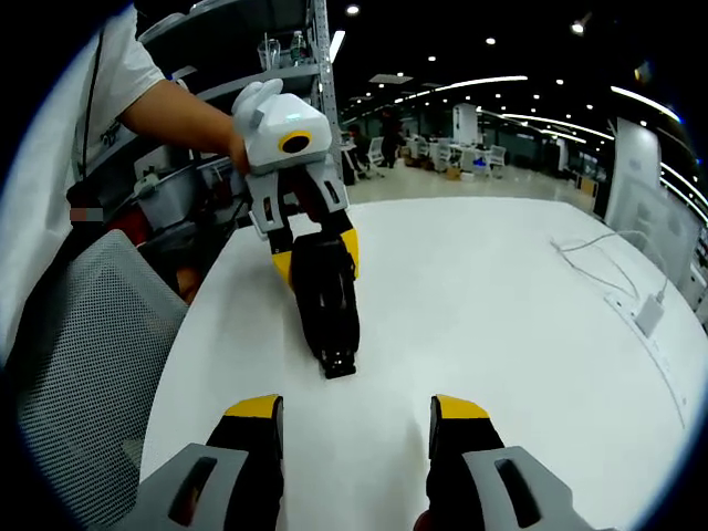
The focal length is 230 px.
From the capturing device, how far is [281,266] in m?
0.227

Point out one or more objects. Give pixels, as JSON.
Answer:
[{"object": "grey mesh chair", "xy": [79, 365]}]

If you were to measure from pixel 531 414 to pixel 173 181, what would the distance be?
1433 millimetres

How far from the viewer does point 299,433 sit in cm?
13.2

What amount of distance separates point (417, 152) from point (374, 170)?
94.6 cm

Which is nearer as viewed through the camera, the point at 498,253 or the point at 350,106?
the point at 498,253

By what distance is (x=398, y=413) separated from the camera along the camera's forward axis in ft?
0.468

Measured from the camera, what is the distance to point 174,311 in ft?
0.827

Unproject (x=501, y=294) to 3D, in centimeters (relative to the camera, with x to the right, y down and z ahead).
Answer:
(16.5, 1.6, 23.1)

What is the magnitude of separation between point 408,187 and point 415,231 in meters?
3.059

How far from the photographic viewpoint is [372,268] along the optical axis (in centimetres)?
28.6

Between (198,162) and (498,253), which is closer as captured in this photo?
(498,253)

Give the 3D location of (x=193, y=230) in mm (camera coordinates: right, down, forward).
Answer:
(-840, -257, 974)

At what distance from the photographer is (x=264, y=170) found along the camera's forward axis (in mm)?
202

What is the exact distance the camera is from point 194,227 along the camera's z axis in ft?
3.157

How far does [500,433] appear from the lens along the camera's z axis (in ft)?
0.381

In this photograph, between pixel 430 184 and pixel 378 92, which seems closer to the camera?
pixel 430 184

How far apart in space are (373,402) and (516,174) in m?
5.188
